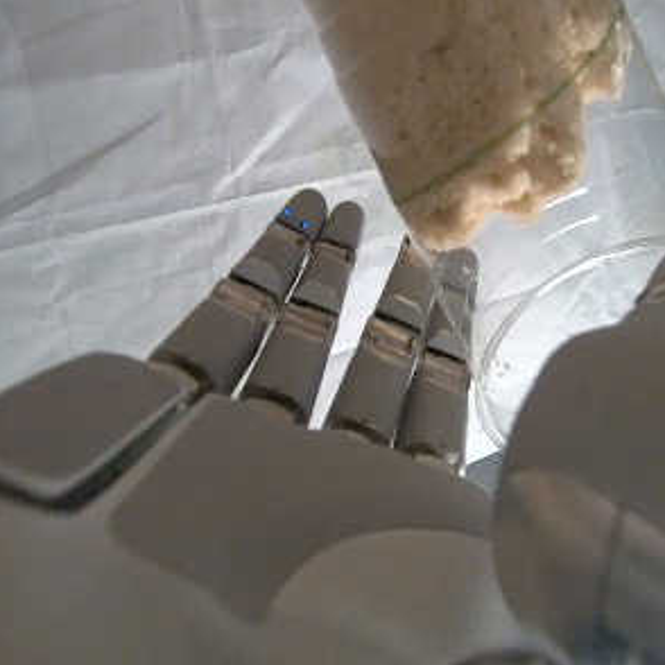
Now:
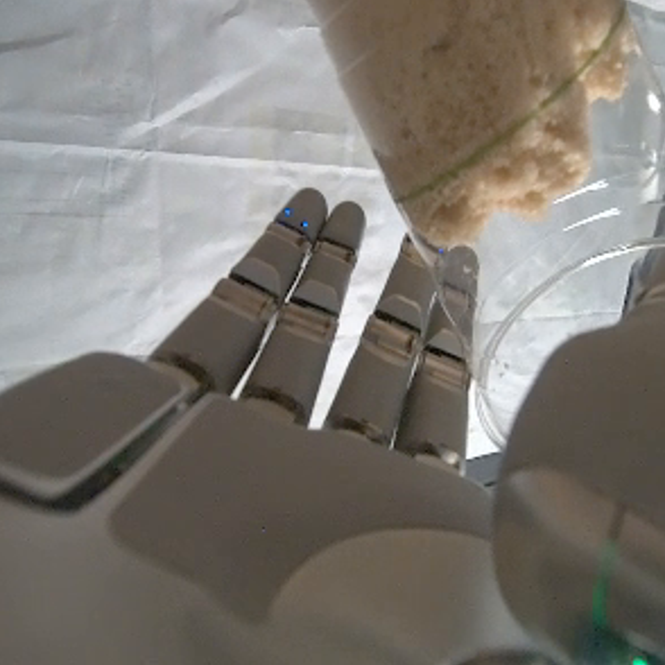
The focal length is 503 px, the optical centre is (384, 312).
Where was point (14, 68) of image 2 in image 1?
[121, 161]
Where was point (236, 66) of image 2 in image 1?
[293, 101]
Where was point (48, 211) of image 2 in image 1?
[169, 273]
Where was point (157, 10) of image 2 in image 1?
[219, 74]
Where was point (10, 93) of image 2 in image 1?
[122, 183]
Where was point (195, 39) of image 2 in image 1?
[255, 89]
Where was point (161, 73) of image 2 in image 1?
[233, 128]
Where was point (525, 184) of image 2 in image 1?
moved
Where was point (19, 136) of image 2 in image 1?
[135, 217]
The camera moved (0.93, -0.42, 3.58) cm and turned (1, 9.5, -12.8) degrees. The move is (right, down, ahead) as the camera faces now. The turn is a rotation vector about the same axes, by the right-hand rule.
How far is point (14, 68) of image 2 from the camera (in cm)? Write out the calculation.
In image 1: (121, 161)
Lens distortion: small, but non-square pixels can throw off triangulation
Depth ≈ 47.9 cm
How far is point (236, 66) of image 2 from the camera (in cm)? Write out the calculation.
In image 1: (293, 101)
Lens distortion: small, but non-square pixels can throw off triangulation
Depth ≈ 56.1 cm
